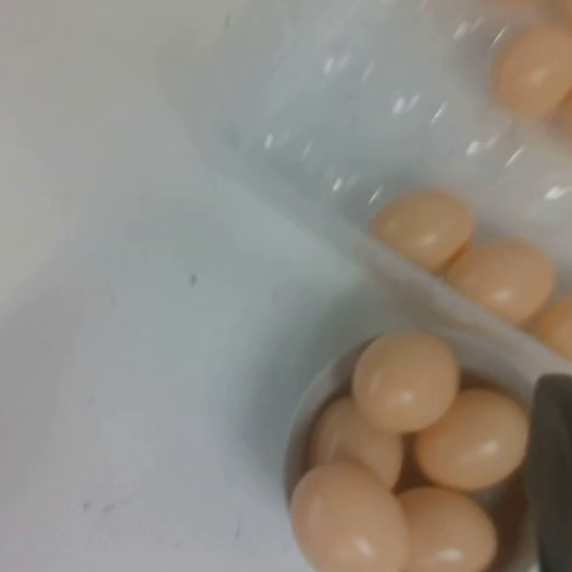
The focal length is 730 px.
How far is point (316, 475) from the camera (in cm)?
30.7
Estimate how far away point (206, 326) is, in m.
0.404
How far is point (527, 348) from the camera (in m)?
0.335
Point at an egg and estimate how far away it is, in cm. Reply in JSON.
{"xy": [349, 523], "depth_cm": 29.6}
